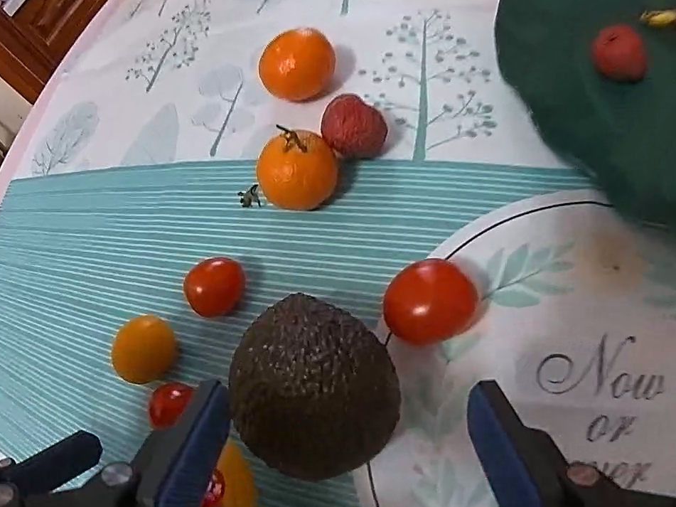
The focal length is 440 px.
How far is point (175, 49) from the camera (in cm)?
32.1
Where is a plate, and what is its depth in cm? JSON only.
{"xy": [668, 143], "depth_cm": 17.0}
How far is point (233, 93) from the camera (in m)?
0.272
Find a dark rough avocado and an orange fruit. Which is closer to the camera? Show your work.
Dark rough avocado: pixel (313, 381), depth ≈ 13.0 cm
Orange fruit: pixel (297, 63), depth ≈ 22.2 cm
Comparison: 13.0 < 22.2
Closer to the camera: dark rough avocado
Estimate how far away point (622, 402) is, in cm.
14.6
